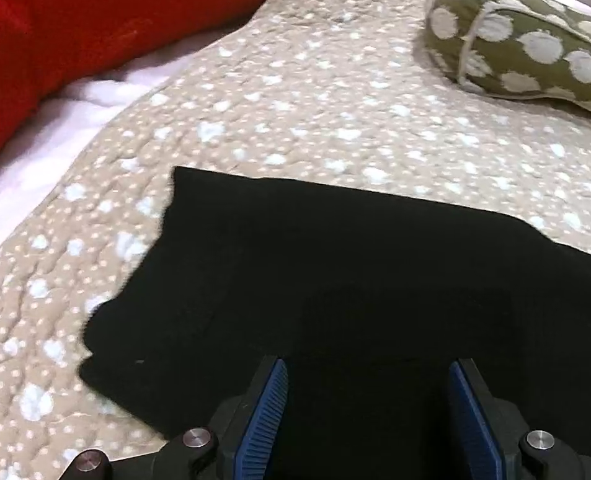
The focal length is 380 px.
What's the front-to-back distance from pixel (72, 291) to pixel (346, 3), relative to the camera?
The range offset of pixel (346, 3) beyond pixel (72, 291) is 24.0 cm.

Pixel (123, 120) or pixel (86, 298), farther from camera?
Of pixel (123, 120) and pixel (86, 298), the one sitting further away is pixel (123, 120).

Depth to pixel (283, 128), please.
From the viewpoint of this photo, pixel (283, 128) is 25.3 cm away.

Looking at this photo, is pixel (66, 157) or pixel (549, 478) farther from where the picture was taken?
Depth comparison of pixel (66, 157) and pixel (549, 478): the farther is pixel (66, 157).

